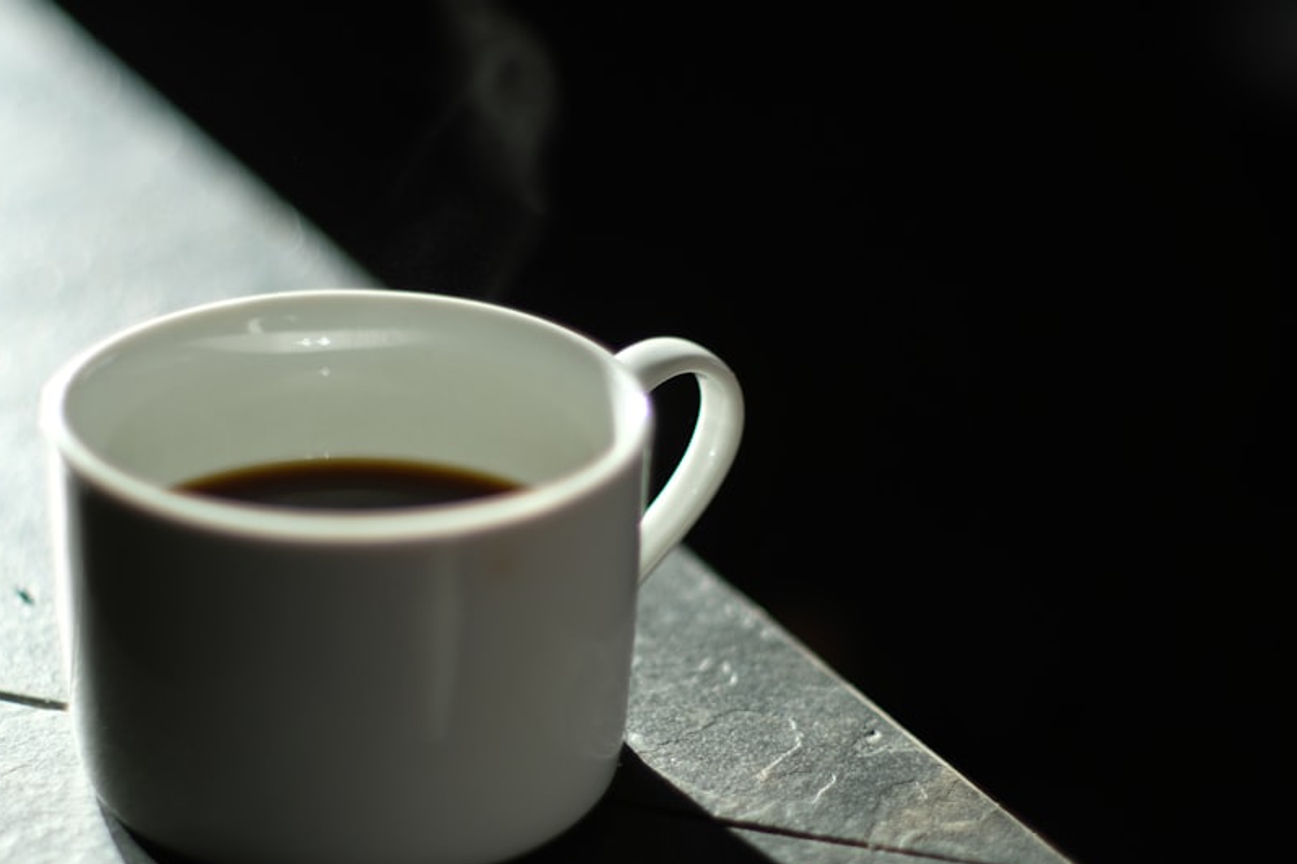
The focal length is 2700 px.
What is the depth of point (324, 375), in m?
0.398
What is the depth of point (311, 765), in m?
0.356
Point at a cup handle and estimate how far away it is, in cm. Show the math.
Location: (702, 445)
Edge pixels: (643, 578), (695, 344)
Apparent span = √((695 - 643)² + (578 - 344)²) = 240 px
True span ≈ 3.6 cm
Depth = focal length · true span / apparent span = 2700 · 3.6 / 240 = 40.5 cm
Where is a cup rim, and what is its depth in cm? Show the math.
Location: (347, 518)
Edge pixels: (44, 435), (645, 445)
Apparent span = √((645 - 44)² + (445 - 435)²) = 601 px
True span ≈ 7.8 cm
Depth = focal length · true span / apparent span = 2700 · 7.8 / 601 = 35.0 cm
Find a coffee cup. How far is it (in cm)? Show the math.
Location: (363, 573)
Edge pixels: (70, 680), (739, 436)
Apparent span = √((739 - 70)² + (680 - 436)²) = 712 px
True span ≈ 9.7 cm
Depth = focal length · true span / apparent span = 2700 · 9.7 / 712 = 36.8 cm
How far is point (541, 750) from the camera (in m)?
0.368
